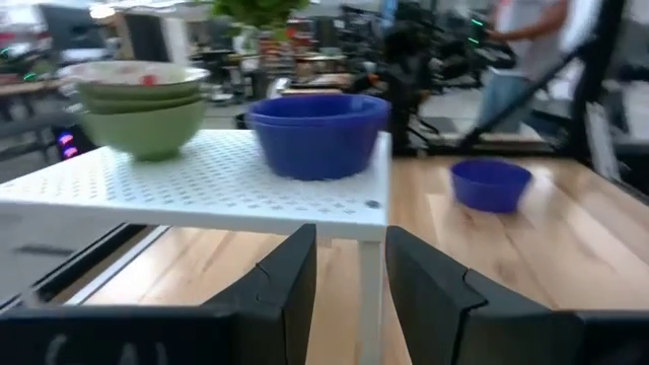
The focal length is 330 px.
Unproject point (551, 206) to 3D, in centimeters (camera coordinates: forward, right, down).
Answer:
(49.7, 34.2, 3.1)

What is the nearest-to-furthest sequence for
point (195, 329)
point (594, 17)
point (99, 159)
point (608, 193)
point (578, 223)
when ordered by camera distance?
point (195, 329) → point (99, 159) → point (578, 223) → point (608, 193) → point (594, 17)

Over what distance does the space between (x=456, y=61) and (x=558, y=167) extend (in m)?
0.32

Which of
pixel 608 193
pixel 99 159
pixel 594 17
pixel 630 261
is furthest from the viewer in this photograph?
pixel 594 17

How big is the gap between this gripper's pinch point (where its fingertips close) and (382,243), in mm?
94

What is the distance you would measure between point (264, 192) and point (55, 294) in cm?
27.9

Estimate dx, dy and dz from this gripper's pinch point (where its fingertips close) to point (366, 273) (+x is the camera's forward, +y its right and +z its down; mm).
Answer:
(100, 15, 36)

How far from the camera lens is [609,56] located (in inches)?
23.88

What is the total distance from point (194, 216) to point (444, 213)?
1.241 feet

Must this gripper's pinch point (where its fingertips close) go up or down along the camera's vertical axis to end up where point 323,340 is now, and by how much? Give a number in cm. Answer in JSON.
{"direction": "down", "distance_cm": 11.6}

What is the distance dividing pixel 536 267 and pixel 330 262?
0.23 metres

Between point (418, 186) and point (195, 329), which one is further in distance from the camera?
point (418, 186)

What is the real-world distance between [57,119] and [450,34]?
10.693 feet

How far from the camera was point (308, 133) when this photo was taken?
0.23 meters

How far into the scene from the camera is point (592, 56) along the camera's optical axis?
61.9 cm

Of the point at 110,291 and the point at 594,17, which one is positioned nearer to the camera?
the point at 110,291

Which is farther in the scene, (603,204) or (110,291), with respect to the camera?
(603,204)

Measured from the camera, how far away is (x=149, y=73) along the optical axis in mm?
352

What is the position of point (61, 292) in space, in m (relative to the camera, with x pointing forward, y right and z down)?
(0.343, -0.281, 0.113)

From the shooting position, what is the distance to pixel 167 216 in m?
0.22

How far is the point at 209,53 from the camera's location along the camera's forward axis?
3.78 meters

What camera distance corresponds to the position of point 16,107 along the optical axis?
2.47 meters

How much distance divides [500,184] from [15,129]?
10.863ft

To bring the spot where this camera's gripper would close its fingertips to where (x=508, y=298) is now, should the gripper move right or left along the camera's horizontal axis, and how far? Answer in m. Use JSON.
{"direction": "right", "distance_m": 0.024}

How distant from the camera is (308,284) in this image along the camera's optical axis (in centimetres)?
8.3

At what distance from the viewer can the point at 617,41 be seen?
59.9 centimetres

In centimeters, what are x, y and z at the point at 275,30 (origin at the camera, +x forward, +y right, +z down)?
(66.5, -10.5, -31.6)
